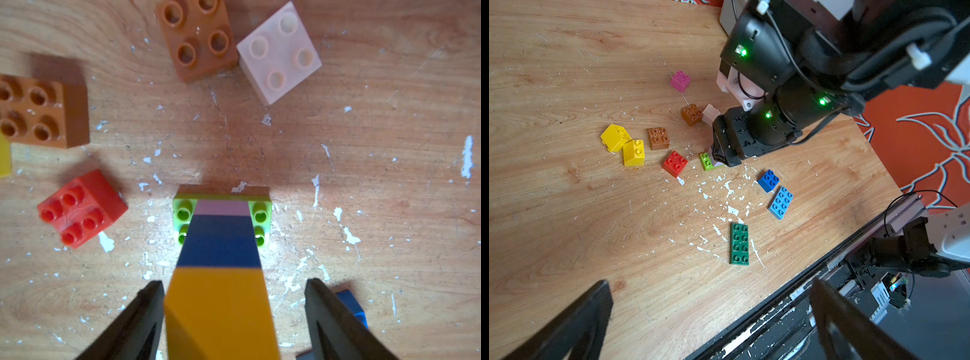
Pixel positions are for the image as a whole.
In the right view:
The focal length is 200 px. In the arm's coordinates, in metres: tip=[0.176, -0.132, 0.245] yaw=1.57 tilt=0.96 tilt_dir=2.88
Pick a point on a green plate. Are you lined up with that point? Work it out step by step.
Green plate: at (739, 244)
Going straight down, the gripper lands at: (653, 281)
Gap right in the picture ≈ 0.139 m
Gap up in the picture ≈ 0.053 m
Picture right, in the arm's axes = (cos(yaw), sin(yaw)) = (cos(1.57), sin(1.57)) = (0.001, 1.000)
Picture up, in the arm's axes = (-sin(yaw), cos(yaw)) = (-1.000, 0.001)
Move = gap right * picture right + gap up * picture up = 0.139 * (0.001, 1.000) + 0.053 * (-1.000, 0.001) = (-0.053, 0.139) m
New position = tip + move = (0.176, -0.132) + (-0.053, 0.139) = (0.123, 0.007) m
Length of the move = sqrt((-0.053)^2 + 0.139^2) = 0.149 m
Lined up (within 0.02 m)? 0.149 >= 0.02, so no
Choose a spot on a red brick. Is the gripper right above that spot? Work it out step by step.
Red brick: at (675, 162)
Going straight down, the gripper lands at: (653, 281)
Gap right in the picture ≈ 0.016 m
Gap up in the picture ≈ 0.176 m
Picture right, in the arm's axes = (cos(yaw), sin(yaw)) = (cos(1.57), sin(1.57)) = (0.001, 1.000)
Picture up, in the arm's axes = (-sin(yaw), cos(yaw)) = (-1.000, 0.001)
Move = gap right * picture right + gap up * picture up = 0.016 * (0.001, 1.000) + 0.176 * (-1.000, 0.001) = (-0.176, 0.016) m
New position = tip + move = (0.176, -0.132) + (-0.176, 0.016) = (0.000, -0.116) m
Length of the move = sqrt((-0.176)^2 + 0.016^2) = 0.177 m
Lined up (within 0.02 m)? 0.177 >= 0.02, so no
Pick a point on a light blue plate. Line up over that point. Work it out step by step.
Light blue plate: at (782, 201)
Going straight down, the gripper lands at: (653, 281)
Gap right in the picture ≈ 0.241 m
Gap up in the picture ≈ 0.135 m
Picture right, in the arm's axes = (cos(yaw), sin(yaw)) = (cos(1.57), sin(1.57)) = (0.001, 1.000)
Picture up, in the arm's axes = (-sin(yaw), cos(yaw)) = (-1.000, 0.001)
Move = gap right * picture right + gap up * picture up = 0.241 * (0.001, 1.000) + 0.135 * (-1.000, 0.001) = (-0.135, 0.241) m
New position = tip + move = (0.176, -0.132) + (-0.135, 0.241) = (0.041, 0.109) m
Length of the move = sqrt((-0.135)^2 + 0.241^2) = 0.276 m
Lined up to begin with (within 0.02 m)? 0.276 >= 0.02, so no
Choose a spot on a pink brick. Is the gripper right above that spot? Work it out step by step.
Pink brick: at (680, 80)
Going straight down, the gripper lands at: (653, 281)
Gap right in the picture ≈ 0.014 m
Gap up in the picture ≈ 0.359 m
Picture right, in the arm's axes = (cos(yaw), sin(yaw)) = (cos(1.57), sin(1.57)) = (0.001, 1.000)
Picture up, in the arm's axes = (-sin(yaw), cos(yaw)) = (-1.000, 0.001)
Move = gap right * picture right + gap up * picture up = 0.014 * (0.001, 1.000) + 0.359 * (-1.000, 0.001) = (-0.359, 0.014) m
New position = tip + move = (0.176, -0.132) + (-0.359, 0.014) = (-0.183, -0.118) m
Length of the move = sqrt((-0.359)^2 + 0.014^2) = 0.359 m
Lined up (within 0.02 m)? 0.359 >= 0.02, so no
